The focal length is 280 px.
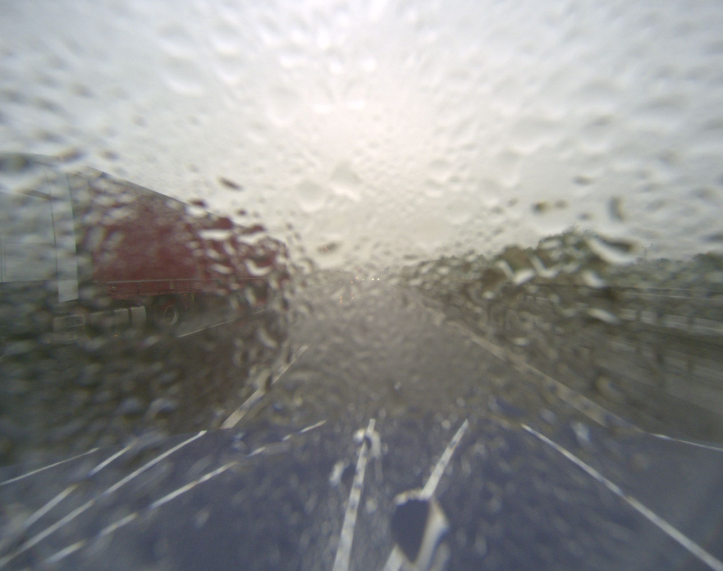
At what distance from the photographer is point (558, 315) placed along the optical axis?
19.7 ft

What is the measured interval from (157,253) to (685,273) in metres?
38.0

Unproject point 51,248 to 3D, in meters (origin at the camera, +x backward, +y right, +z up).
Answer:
(-5.55, -5.77, 0.70)

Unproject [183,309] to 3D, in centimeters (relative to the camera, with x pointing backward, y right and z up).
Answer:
(-922, -556, -75)

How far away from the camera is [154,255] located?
7.97m

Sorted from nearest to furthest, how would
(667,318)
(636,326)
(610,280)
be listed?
(667,318)
(636,326)
(610,280)

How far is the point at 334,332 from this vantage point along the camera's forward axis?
839cm

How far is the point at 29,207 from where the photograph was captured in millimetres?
5225

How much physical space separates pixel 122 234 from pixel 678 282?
3909 centimetres

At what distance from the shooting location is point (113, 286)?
6731mm

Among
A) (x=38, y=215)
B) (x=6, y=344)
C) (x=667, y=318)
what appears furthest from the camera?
(x=38, y=215)

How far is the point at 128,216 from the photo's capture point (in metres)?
7.18

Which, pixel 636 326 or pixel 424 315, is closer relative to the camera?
pixel 636 326

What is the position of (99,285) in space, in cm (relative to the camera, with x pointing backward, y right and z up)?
(-647, -570, 1)

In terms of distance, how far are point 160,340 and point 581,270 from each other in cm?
6024

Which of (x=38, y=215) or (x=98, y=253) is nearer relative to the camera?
(x=38, y=215)

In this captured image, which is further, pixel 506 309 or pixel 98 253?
pixel 506 309

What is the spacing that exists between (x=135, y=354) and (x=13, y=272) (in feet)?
8.45

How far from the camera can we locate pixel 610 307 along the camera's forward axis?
4.88 metres

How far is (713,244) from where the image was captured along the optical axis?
2344 cm

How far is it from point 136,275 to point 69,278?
151 cm

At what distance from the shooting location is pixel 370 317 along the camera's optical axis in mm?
10263

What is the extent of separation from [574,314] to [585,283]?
37808 mm
